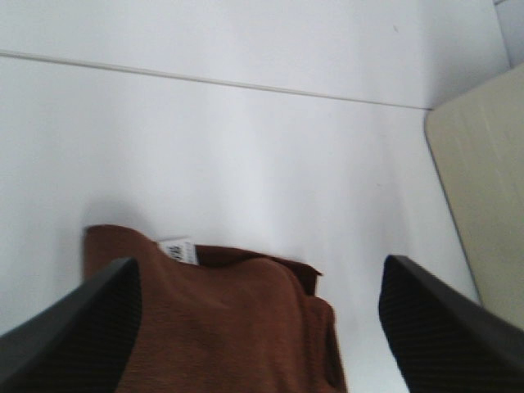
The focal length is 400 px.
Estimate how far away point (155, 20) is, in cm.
29.3
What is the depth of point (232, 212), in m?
0.298
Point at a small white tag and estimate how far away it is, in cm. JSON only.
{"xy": [178, 250], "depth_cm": 26.8}
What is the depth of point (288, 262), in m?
0.307
